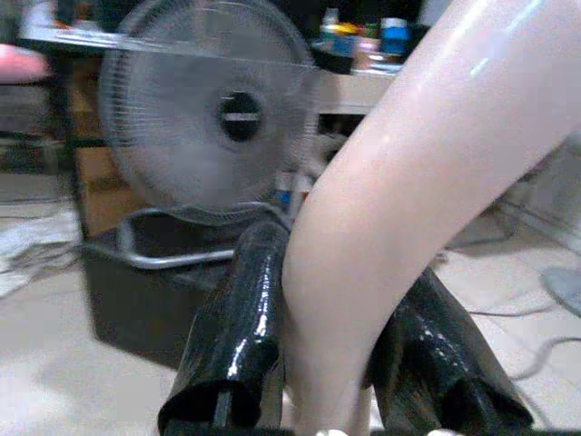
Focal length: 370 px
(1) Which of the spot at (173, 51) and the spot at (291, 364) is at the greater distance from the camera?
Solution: the spot at (173, 51)
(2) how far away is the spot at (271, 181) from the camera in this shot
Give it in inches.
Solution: approximately 32.1 inches
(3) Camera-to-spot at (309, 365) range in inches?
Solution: approximately 2.6 inches
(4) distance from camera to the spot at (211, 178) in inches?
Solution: approximately 28.8 inches
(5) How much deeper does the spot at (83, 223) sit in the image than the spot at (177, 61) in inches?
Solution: approximately 12.5 inches
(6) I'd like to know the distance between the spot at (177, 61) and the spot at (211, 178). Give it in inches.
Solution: approximately 8.7 inches
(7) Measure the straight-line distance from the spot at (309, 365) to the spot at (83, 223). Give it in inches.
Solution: approximately 40.8 inches
